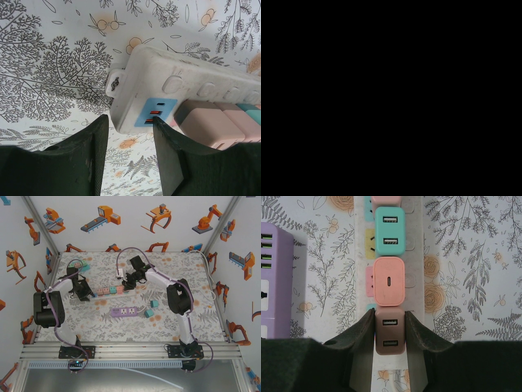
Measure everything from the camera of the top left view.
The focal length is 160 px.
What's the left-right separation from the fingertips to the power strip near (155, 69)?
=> Right: 16 millimeters
